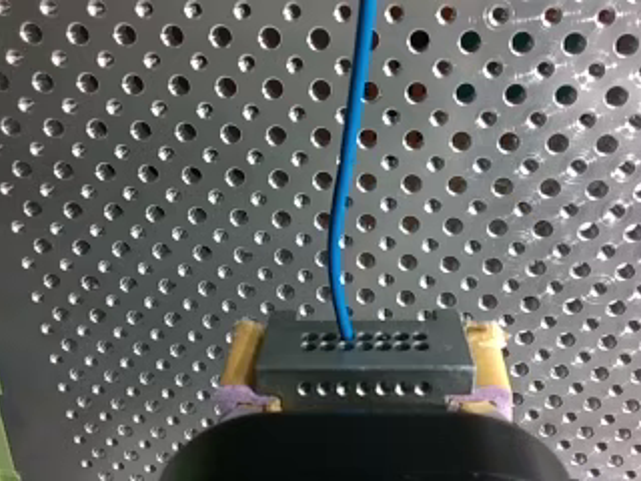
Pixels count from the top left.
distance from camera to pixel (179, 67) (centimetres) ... 25.9
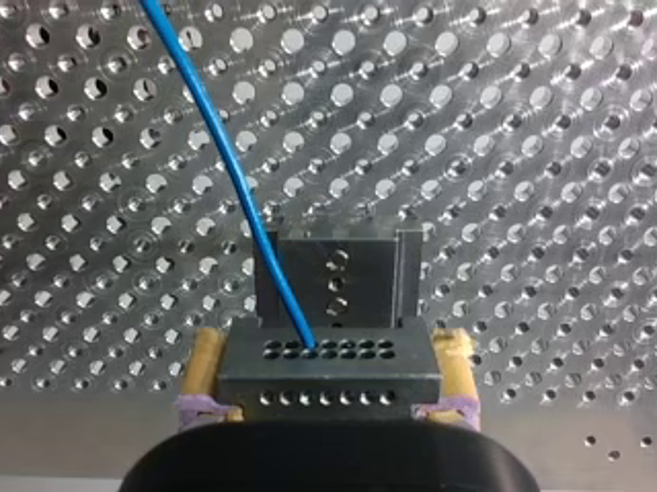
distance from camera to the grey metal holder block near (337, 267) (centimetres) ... 14.2
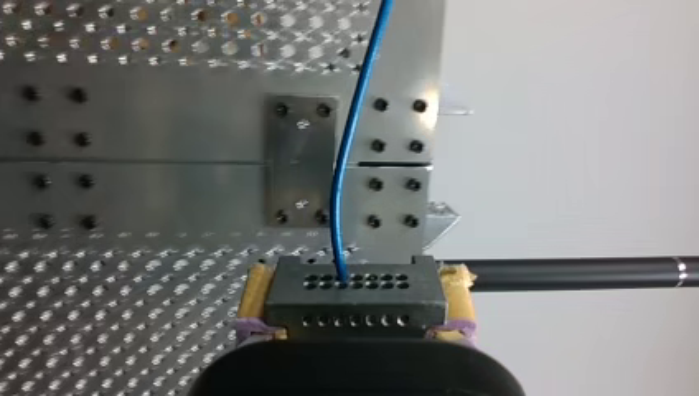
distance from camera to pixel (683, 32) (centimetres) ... 41.9
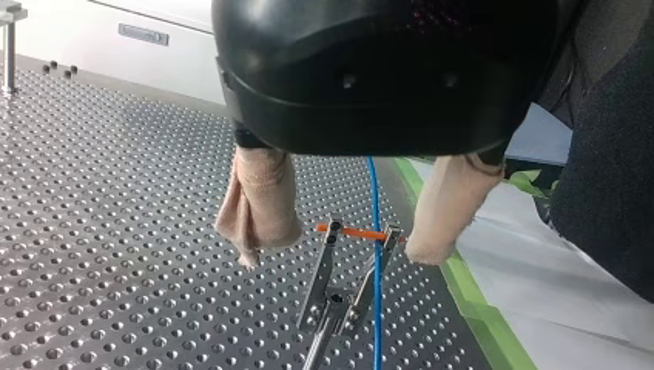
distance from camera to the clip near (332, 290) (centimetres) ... 21.9
